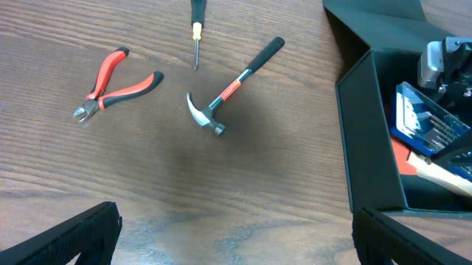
If you cut the photo in half but wanted to keep the pliers near [97, 102], which half would you throw away, right or left? Answer: right
Suppose a caption reads 'the pliers near [97, 102] appears on the right side of the hammer near [203, 117]'. Is the caption correct? Answer: no
